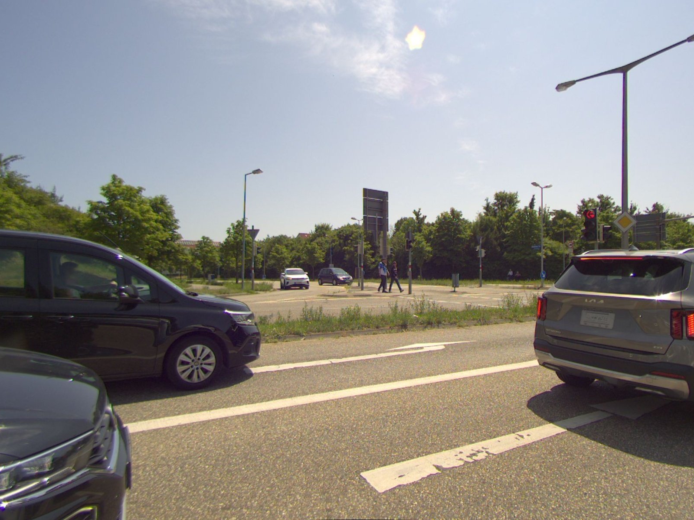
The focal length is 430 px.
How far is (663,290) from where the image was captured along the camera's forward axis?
377 cm

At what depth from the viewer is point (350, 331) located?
9.17 metres

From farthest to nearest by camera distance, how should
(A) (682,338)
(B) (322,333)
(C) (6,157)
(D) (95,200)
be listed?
1. (C) (6,157)
2. (D) (95,200)
3. (B) (322,333)
4. (A) (682,338)

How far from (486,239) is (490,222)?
120 inches

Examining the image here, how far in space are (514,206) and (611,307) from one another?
57.1m

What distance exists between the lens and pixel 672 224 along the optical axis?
183 ft

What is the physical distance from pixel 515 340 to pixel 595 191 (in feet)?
220

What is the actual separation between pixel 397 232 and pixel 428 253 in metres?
11.9

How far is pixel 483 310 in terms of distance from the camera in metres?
11.9

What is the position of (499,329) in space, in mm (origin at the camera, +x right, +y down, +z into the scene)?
(3507, 1541, 9644)

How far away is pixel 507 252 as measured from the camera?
56.0 m

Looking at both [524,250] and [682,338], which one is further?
[524,250]

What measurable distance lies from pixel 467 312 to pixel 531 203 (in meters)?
60.9

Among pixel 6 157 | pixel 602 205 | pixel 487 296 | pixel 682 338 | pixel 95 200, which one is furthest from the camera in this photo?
pixel 602 205

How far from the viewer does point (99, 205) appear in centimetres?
2778

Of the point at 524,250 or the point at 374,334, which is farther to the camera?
the point at 524,250

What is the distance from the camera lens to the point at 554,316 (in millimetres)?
4582

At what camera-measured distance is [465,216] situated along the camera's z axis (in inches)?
2617

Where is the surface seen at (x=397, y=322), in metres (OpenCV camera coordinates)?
(1.19, 1.40, 9.93)

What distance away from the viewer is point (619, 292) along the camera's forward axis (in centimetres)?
406

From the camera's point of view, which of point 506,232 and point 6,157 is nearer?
point 6,157

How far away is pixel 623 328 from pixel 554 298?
33.1 inches

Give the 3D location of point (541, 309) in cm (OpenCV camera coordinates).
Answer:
(224, 55, 483)
